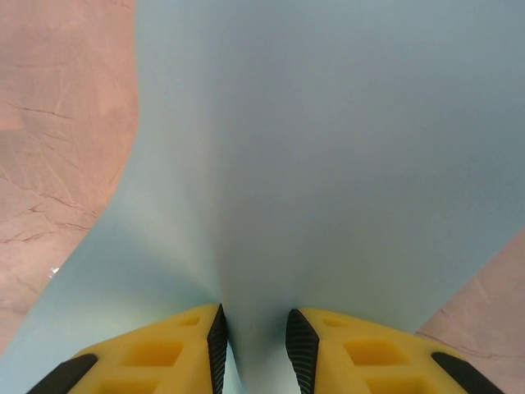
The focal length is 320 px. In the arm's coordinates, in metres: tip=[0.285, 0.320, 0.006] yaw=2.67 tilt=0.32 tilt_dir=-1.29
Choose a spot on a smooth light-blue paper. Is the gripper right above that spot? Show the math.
Smooth light-blue paper: pixel (326, 159)
Spot straight below the gripper: (263, 319)
Offset right in the image ≈ 0.016 m
Offset up in the image ≈ 0.048 m
Image right, in the arm's axes = (cos(yaw), sin(yaw)) = (cos(2.67), sin(2.67)) = (-0.891, 0.454)
Image up, in the arm's axes = (-sin(yaw), cos(yaw)) = (-0.454, -0.891)
Move = offset right · image right + offset up · image up = 0.016 · (-0.891, 0.454) + 0.048 · (-0.454, -0.891) = (-0.036, -0.036) m
Goal = tip + move = (0.285, 0.320) + (-0.036, -0.036) = (0.249, 0.284) m
Length of the move = √((-0.036)² + (-0.036)²) = 0.051 m
Lined up (within 0.02 m)? 0.051 ≥ 0.02, so no
